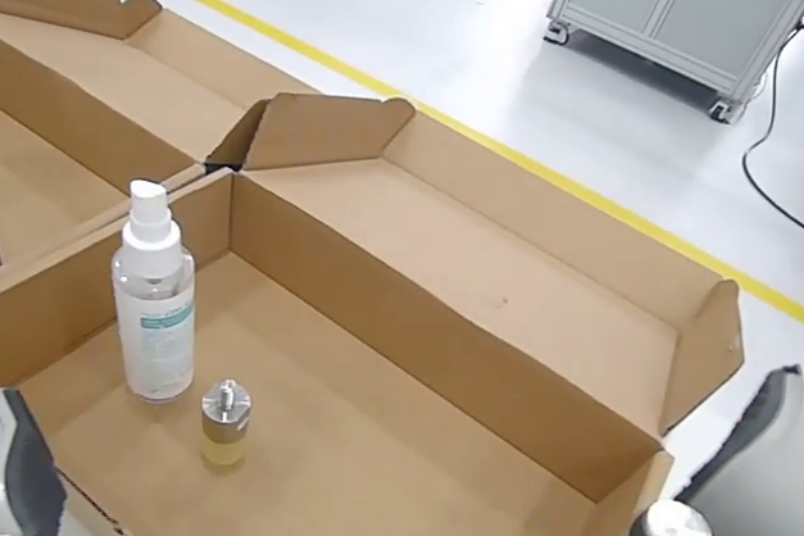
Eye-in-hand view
Prompt: Tell me the width of the white label at pixel (157, 330) in the real world.
Response: approximately 4 centimetres

